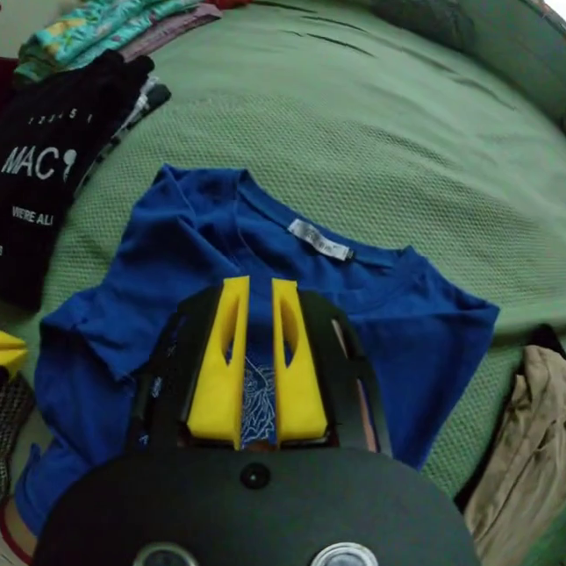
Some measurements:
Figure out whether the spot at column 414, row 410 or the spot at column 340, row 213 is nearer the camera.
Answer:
spot at column 414, row 410
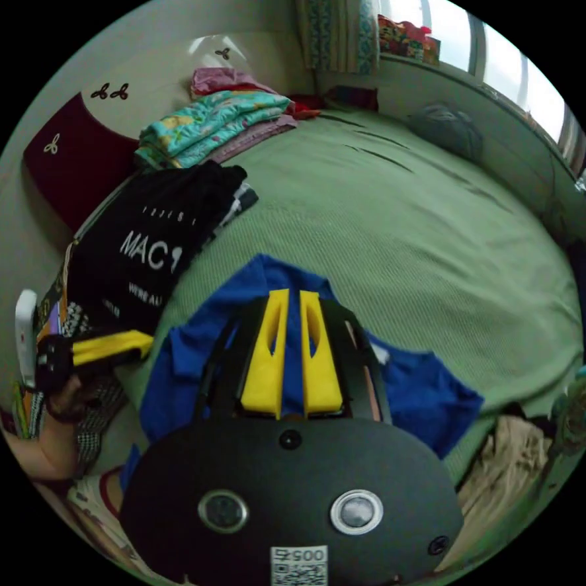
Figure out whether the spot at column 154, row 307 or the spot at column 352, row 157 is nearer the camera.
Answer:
spot at column 154, row 307
